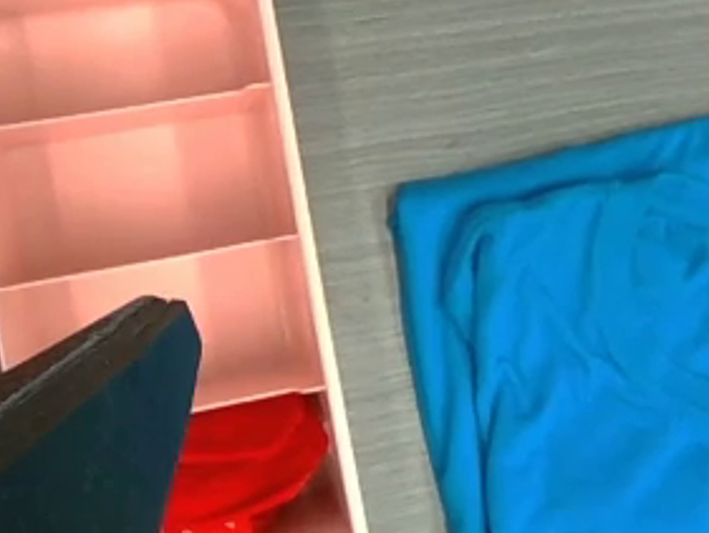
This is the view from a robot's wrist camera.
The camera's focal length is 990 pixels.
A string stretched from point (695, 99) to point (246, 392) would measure 0.264 m.
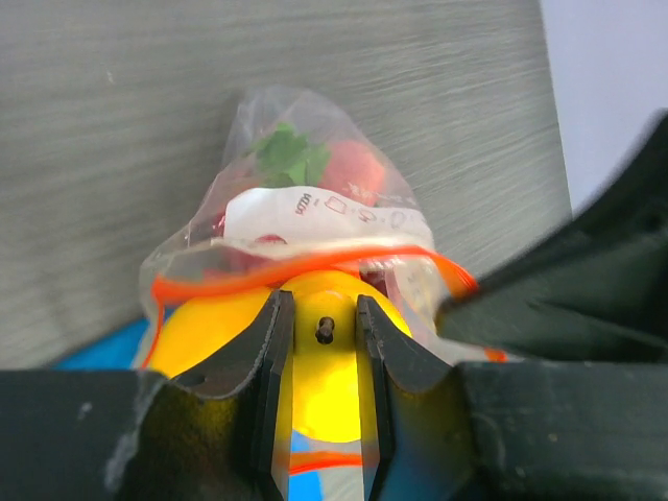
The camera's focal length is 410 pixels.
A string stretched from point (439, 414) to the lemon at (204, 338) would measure 0.115 m.
